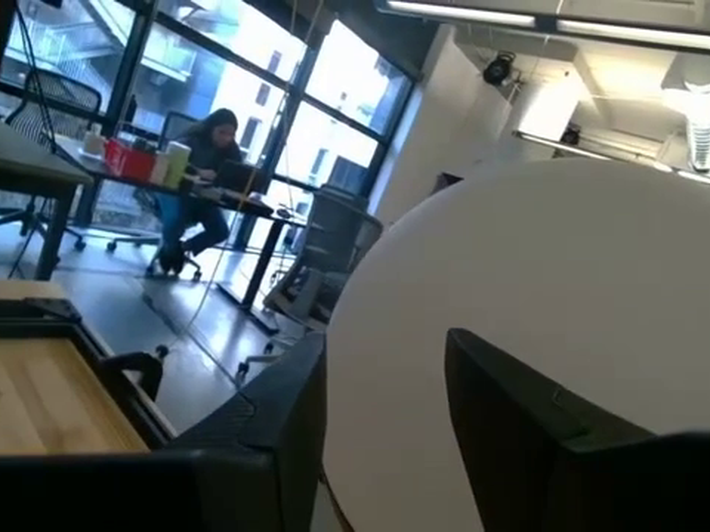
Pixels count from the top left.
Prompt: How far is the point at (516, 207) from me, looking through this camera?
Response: 181 mm

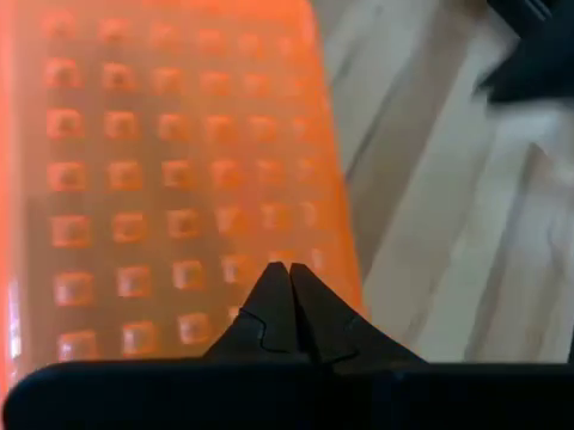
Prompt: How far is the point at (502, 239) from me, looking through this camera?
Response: 303 mm

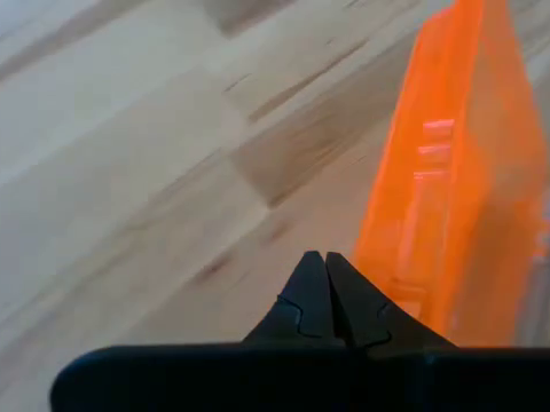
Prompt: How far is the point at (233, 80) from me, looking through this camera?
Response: 201 mm

